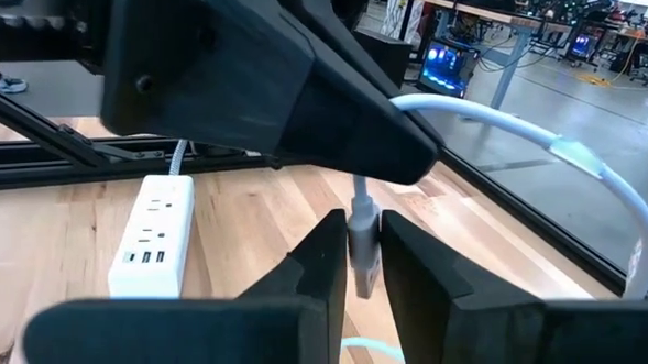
Relative to the end effector, the white power strip at pixel column 152, row 238 falls on the left.
Looking through the camera, the white plug at pixel column 363, row 256 is about 100 millimeters away.
In this camera frame, the fingers aim at the white power strip at pixel column 152, row 238 once they move down.
The vertical component of the white plug at pixel column 363, row 256's offset from the gripper axis, in the wrist image, is 4 millimeters down.
